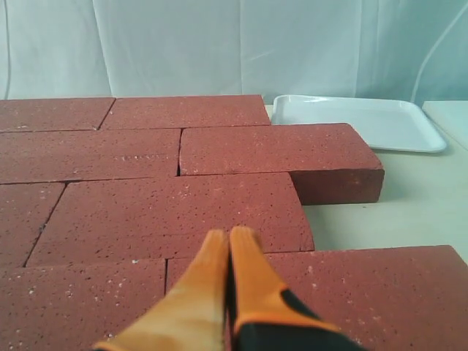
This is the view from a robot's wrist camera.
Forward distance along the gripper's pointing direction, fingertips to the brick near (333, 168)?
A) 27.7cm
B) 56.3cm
A)
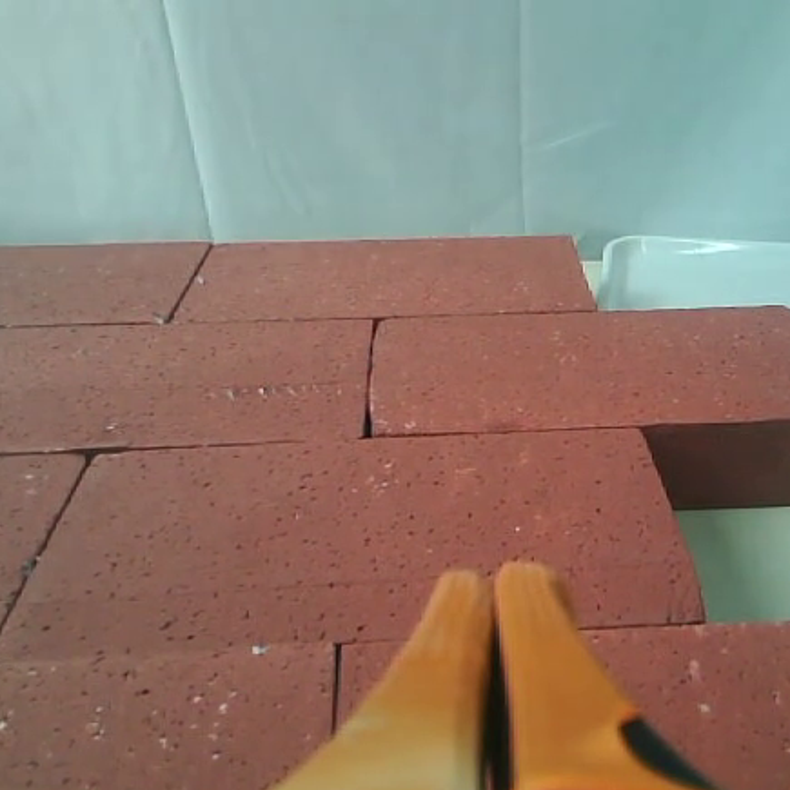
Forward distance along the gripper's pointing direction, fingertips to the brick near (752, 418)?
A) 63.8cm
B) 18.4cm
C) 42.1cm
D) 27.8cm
D)
